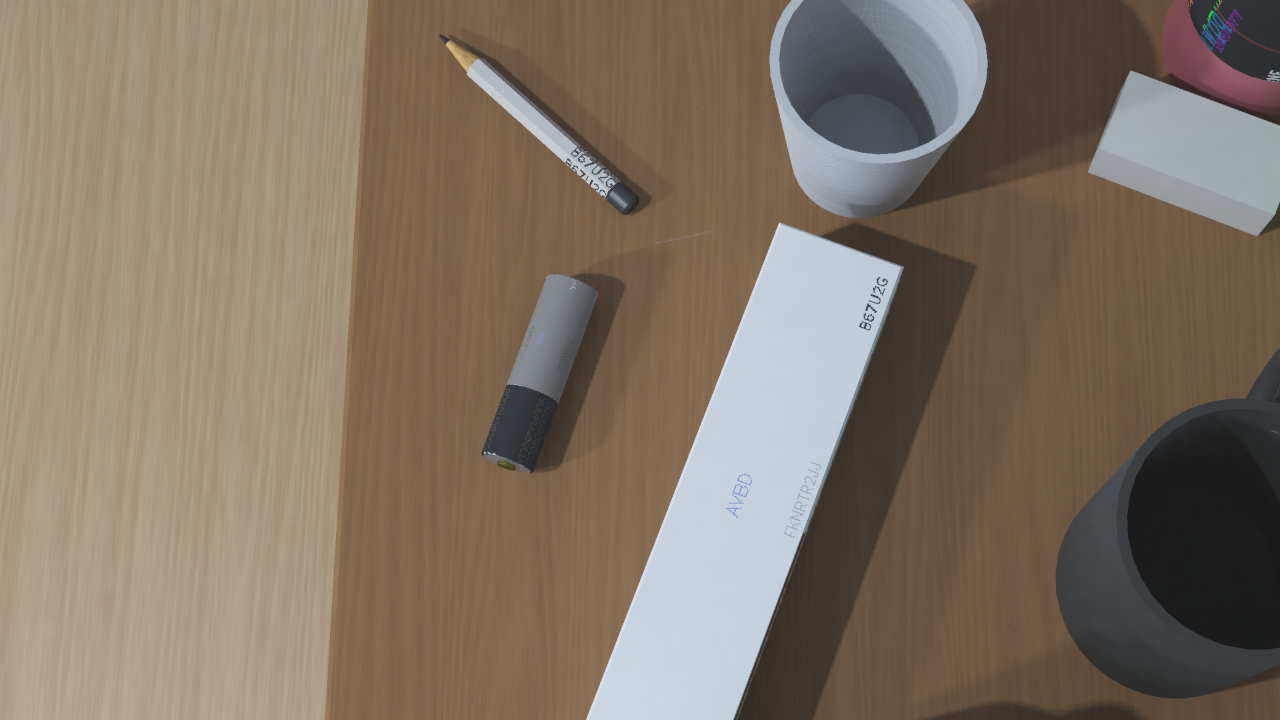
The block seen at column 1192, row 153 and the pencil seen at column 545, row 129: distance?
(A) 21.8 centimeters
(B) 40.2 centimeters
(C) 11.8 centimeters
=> A
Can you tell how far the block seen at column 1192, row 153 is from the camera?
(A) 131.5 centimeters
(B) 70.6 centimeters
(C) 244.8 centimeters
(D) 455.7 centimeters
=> B
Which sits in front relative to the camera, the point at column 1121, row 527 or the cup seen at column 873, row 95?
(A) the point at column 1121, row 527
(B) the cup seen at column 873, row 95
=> A
